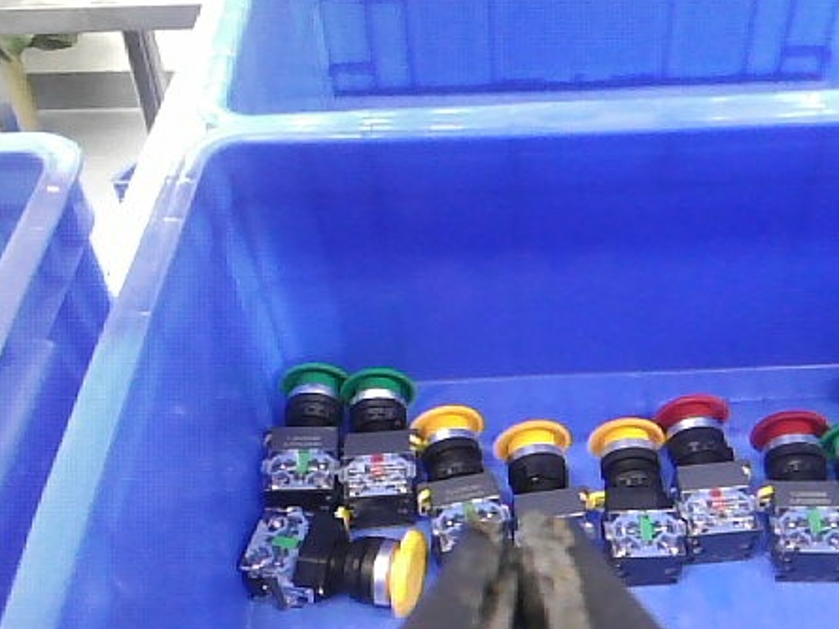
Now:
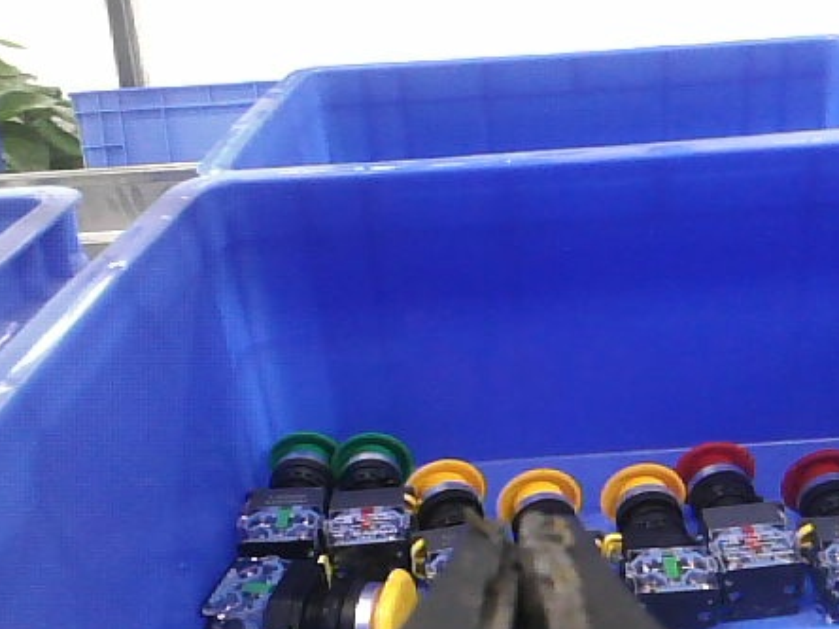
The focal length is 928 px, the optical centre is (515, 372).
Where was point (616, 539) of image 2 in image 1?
[600, 497]
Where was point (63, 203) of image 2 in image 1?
[68, 167]
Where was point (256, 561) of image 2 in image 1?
[281, 512]
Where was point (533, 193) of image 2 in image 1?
[541, 160]
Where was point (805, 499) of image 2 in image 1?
[770, 455]
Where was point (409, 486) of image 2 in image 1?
[414, 428]
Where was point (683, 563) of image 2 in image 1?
[656, 526]
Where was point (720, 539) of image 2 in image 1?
[690, 501]
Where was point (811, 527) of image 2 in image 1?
[771, 490]
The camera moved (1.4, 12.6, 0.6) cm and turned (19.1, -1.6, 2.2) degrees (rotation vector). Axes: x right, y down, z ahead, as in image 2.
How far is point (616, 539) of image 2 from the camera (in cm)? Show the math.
In image 1: (600, 497)
Lens distortion: small
Corrected for the turn = (600, 497) rotated by (-19.1, 1.6, -2.2) degrees = (649, 837)
Disparity in y = 837 - 539 = 298 px
Pixels from centre = 837 - 372 = 465 px
Depth = (focal length × move down - pixels from centre × move ahead) / disparity = (928 × 12.6 - 465 × 0.6) / 298 = (11692.8 - 279) / 298 = 11413.8 / 298 = 38.3 cm
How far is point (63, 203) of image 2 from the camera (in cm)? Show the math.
In image 1: (68, 167)
Lens distortion: small
Corrected for the turn = (68, 167) rotated by (-19.1, 1.6, -2.2) degrees = (104, 497)
Disparity in y = 497 - 203 = 294 px
Pixels from centre = 497 - 372 = 125 px
Depth = (focal length × move down - pixels from centre × move ahead) / disparity = (928 × 12.6 - 125 × 0.6) / 294 = (11692.8 - 75) / 294 = 11617.8 / 294 = 39.5 cm
